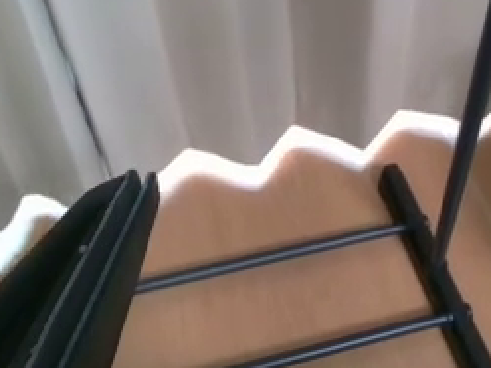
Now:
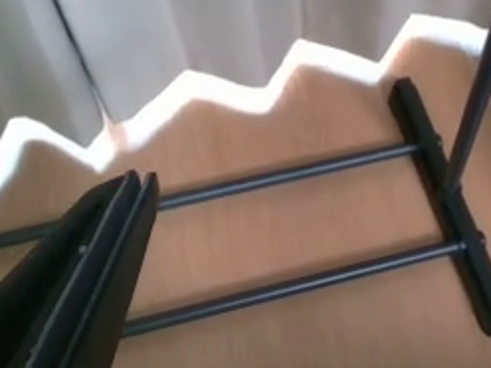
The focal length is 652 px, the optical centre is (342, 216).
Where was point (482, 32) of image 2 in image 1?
[460, 120]
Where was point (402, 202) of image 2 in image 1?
[393, 279]
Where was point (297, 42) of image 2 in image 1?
[291, 127]
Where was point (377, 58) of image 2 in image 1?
[364, 145]
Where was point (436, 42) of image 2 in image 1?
[422, 135]
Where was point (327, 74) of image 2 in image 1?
[319, 158]
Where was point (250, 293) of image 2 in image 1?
[248, 365]
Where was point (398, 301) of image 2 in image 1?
out of view
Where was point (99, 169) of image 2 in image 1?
hidden
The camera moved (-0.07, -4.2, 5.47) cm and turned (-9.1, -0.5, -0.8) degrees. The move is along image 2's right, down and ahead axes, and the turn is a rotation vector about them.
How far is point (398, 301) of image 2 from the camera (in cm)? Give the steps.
Same point in image 1: out of view, so can't triangulate
Estimated depth: about 84.3 cm
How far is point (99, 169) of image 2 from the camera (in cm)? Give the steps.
Same point in image 1: hidden, so can't triangulate
Estimated depth: about 92.9 cm
